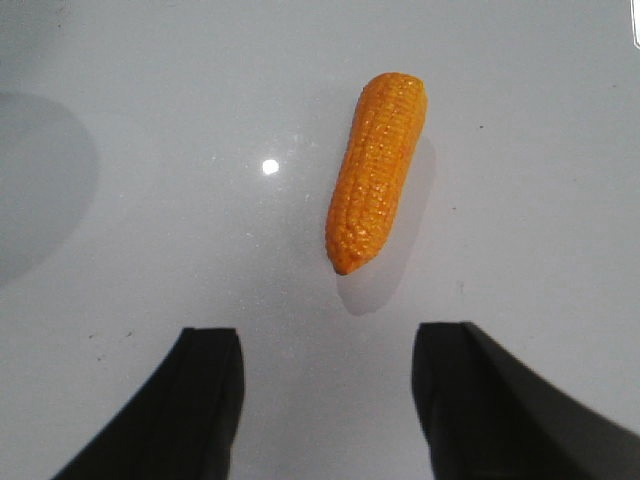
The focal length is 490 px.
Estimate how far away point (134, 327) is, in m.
0.299
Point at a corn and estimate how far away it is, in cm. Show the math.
Position in the image: (390, 115)
Endpoints: (347, 273), (401, 73)
Size in pixels = sqrt((401 - 347)**2 + (273 - 73)**2) = 207 px
Real size ~ 13.1 cm
Distance = focal length * real size / size in pixels = 490 * 13.1 / 207 = 31.0 cm
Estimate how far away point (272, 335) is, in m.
0.291
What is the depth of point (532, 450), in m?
0.072
